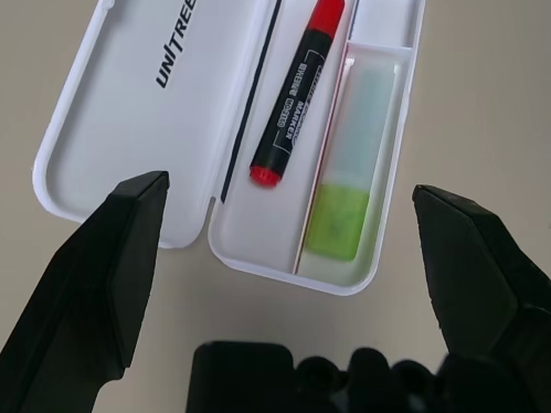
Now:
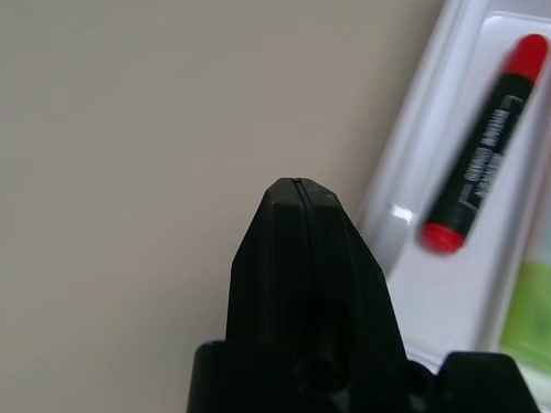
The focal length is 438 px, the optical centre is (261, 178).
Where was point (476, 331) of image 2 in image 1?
[293, 240]
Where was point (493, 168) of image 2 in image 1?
[298, 114]
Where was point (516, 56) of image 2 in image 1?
[315, 13]
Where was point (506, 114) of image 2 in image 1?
[305, 67]
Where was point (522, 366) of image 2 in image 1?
[324, 258]
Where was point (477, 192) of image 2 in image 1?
[287, 135]
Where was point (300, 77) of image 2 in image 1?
hidden
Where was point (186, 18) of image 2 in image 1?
[36, 1]
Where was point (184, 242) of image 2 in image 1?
hidden
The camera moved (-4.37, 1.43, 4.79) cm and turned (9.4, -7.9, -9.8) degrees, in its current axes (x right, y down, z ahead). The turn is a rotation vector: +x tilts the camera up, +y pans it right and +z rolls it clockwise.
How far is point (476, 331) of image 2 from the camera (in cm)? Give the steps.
Same point in image 1: (293, 240)
Lens distortion: small
Without the rotation = (293, 240) rotated by (-9.4, 7.9, 9.8) degrees = (339, 328)
Parallax in x = 339 - 476 = -137 px
Pixels from centre = 339 - 261 = 78 px
Depth = (focal length * move right - pixels from centre * move ahead) / parallax = (438 * (-4.37) - 78 * 4.79) / (-137) = (-1914.06 - 373.62) / (-137) = -2287.68 / (-137) = 16.7 cm
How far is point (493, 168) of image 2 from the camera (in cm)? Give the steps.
Same point in image 1: (298, 114)
Lens distortion: small
Without the rotation = (298, 114) rotated by (-9.4, 7.9, 9.8) degrees = (364, 198)
Parallax in x = 364 - 493 = -129 px
Pixels from centre = 364 - 261 = 103 px
Depth = (focal length * move right - pixels from centre * move ahead) / parallax = (438 * (-4.37) - 103 * 4.79) / (-129) = (-1914.06 - 493.37) / (-129) = -2407.43 / (-129) = 18.7 cm
